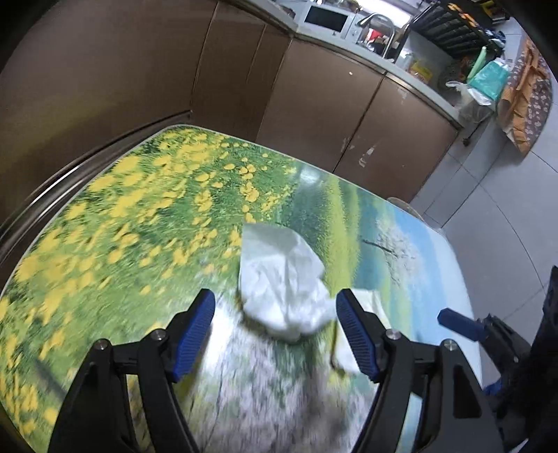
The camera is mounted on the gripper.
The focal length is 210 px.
Q: Measure longest side of the crumpled tissue.
a: 1.4 centimetres
b: 4.7 centimetres
c: 2.5 centimetres
d: 8.6 centimetres
A: d
Q: What's the grasp width for the crumpled tissue?
a: 6.0 centimetres
b: 1.8 centimetres
c: 2.7 centimetres
d: 4.1 centimetres
A: a
Q: Depth estimate for the crumpled tissue, please.
a: 13.4 centimetres
b: 3.2 centimetres
c: 6.6 centimetres
d: 27.5 centimetres
A: a
